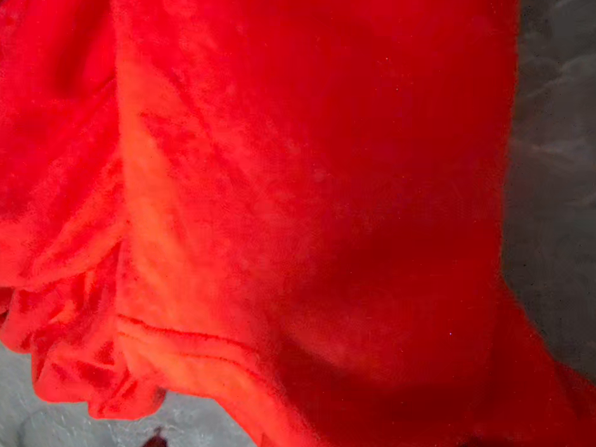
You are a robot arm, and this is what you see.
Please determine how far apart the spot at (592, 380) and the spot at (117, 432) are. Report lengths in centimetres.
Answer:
Approx. 24.9 cm
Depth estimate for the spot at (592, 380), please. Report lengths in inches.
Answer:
Approx. 3.5 in
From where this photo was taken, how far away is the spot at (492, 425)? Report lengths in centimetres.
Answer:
Approx. 8.3 cm
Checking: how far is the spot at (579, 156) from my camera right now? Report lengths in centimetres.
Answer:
Approx. 8.1 cm
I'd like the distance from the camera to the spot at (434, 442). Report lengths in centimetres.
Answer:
Approx. 8.4 cm
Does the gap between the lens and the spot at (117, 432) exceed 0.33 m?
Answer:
No
